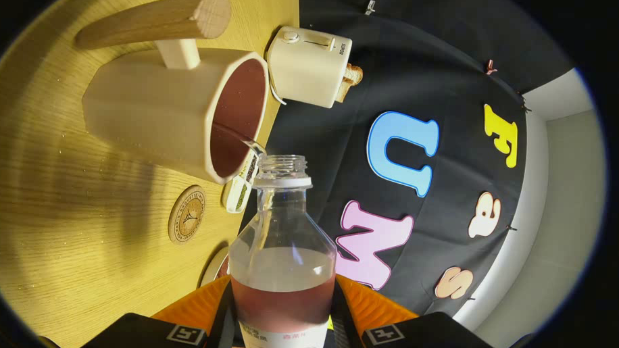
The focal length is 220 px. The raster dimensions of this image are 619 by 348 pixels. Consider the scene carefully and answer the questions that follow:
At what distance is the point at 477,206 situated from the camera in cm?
79.4

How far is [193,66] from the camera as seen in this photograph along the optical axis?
0.260 feet

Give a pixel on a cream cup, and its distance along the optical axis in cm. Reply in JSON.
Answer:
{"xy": [174, 113], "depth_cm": 7.8}

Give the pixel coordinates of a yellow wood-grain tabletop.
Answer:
(73, 236)

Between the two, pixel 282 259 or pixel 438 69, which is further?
pixel 438 69

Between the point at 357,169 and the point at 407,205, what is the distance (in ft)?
0.805

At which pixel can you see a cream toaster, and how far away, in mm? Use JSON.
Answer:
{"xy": [307, 67], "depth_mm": 375}

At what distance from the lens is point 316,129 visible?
0.735 metres

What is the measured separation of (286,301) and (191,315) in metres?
0.048

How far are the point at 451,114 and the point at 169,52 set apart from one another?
102.4cm

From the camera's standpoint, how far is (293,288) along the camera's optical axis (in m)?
0.091

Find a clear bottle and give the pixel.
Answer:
(283, 250)

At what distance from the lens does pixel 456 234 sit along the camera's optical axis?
77.9 cm

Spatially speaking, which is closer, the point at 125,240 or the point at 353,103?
the point at 125,240

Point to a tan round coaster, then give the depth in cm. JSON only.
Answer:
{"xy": [186, 214], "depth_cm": 22.7}

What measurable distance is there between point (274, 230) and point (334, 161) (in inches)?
25.43

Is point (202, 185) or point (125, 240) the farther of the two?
point (202, 185)

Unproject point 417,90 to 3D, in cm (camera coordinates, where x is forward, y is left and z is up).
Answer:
(77.9, -45.1, 39.7)

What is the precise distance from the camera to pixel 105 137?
0.298 feet

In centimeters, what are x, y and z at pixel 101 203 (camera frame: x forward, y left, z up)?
(10.3, 14.5, -2.1)

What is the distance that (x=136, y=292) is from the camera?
0.464 ft

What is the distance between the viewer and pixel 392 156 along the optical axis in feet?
2.479
